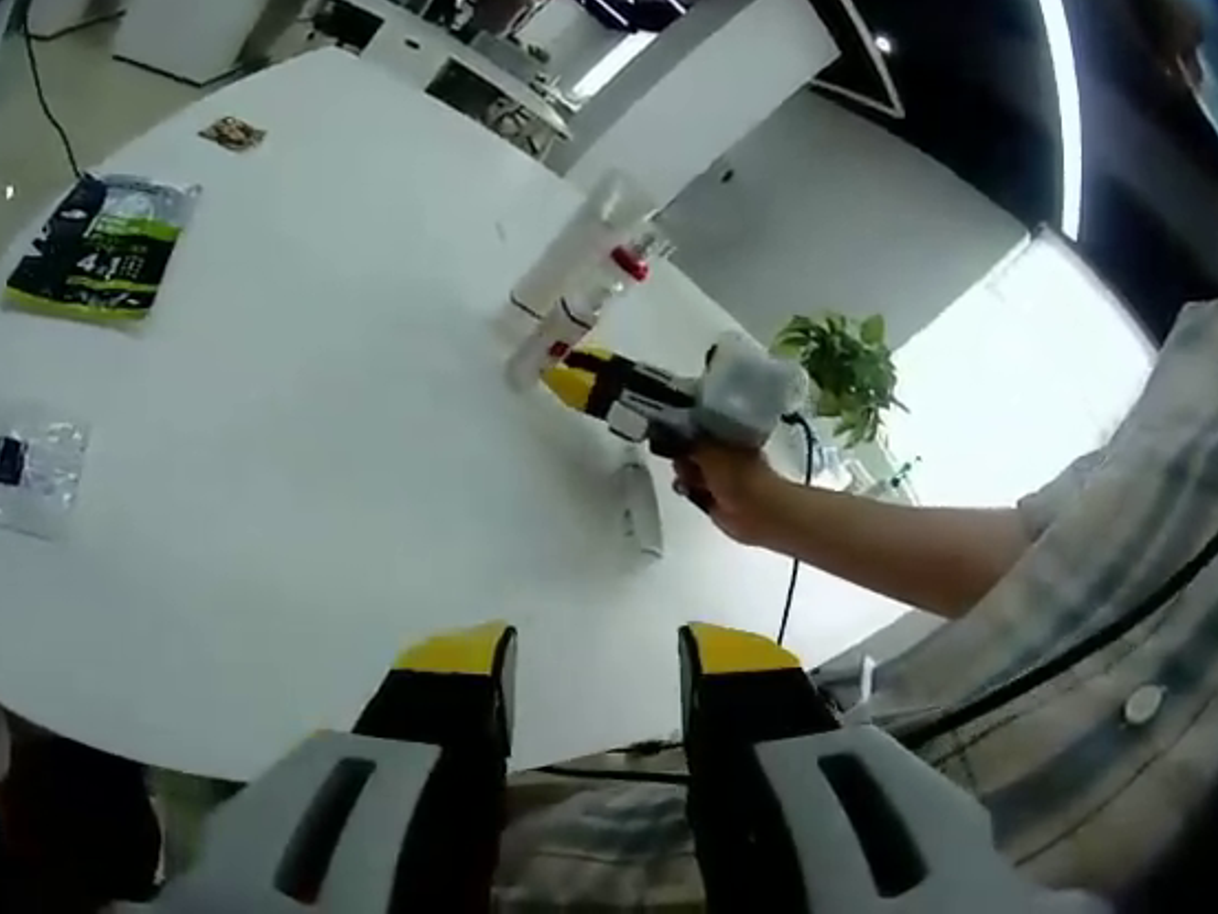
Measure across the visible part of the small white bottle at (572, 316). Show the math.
Real size: about 15.9 cm
Endpoints: (508, 379), (637, 253)
Size in the image = sqrt((637 - 508)^2 + (379 - 253)^2) = 180 px
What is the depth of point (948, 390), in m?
1.912
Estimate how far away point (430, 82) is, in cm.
167.9
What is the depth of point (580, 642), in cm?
26.4
